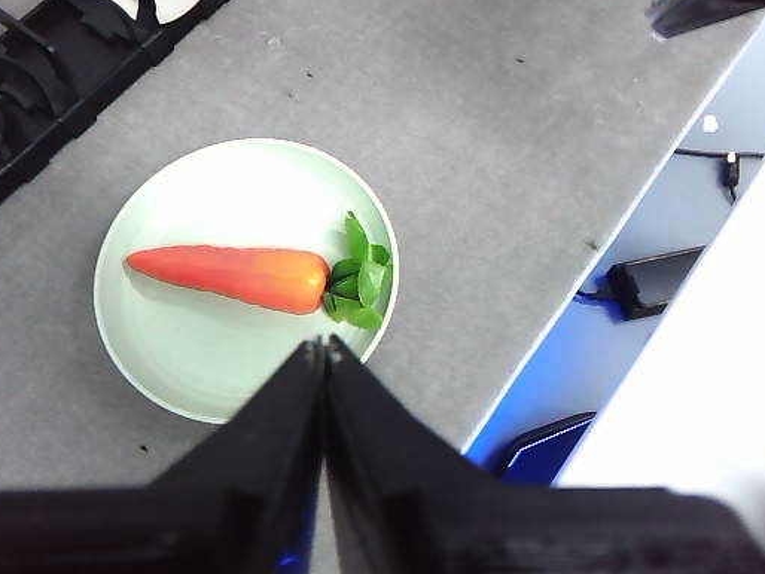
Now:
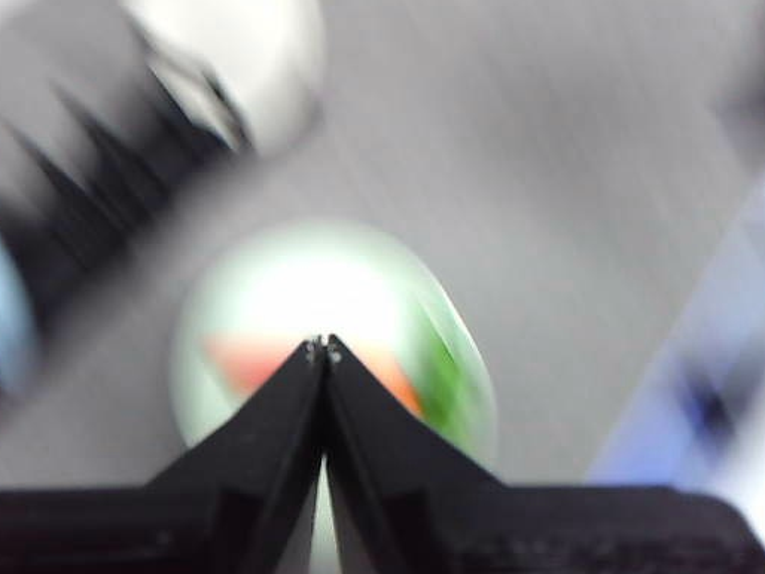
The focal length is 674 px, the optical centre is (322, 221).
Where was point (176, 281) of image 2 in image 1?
[84, 177]
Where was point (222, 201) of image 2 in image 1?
[133, 93]
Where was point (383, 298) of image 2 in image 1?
[300, 193]
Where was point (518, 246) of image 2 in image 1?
[438, 140]
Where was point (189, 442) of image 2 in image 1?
[99, 338]
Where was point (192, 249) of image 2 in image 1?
[101, 143]
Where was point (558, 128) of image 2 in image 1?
[484, 21]
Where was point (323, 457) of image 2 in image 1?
on the gripper
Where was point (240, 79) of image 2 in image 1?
out of view
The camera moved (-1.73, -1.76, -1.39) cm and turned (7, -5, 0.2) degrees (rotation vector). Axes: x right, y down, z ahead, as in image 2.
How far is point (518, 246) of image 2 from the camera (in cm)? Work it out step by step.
In image 1: (438, 140)
Lens distortion: small
Corrected for the turn = (438, 140) rotated by (-7, 5, -0.2) degrees = (498, 222)
Shift in y = 222 - 246 = -24 px
Pixels from centre = 222 - 221 = 1 px
Depth = (focal length * move down - pixels from centre * move ahead) / shift = (674 * (-1.76) - 1 * (-1.39)) / (-24) = (-1186.24 - (-1.39)) / (-24) = -1184.85 / (-24) = 49.4 cm
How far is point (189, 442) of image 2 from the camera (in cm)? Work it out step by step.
In image 1: (99, 338)
Lens distortion: small
Corrected for the turn = (99, 338) rotated by (-7, 5, -0.2) degrees = (158, 422)
Shift in x = 158 - 189 = -31 px
Pixels from centre = 158 - 322 = -164 px
Depth = (focal length * move right - pixels from centre * move ahead) / shift = (674 * (-1.73) - (-164) * (-1.39)) / (-31) = (-1166.02 - 227.96) / (-31) = -1393.98 / (-31) = 45.0 cm
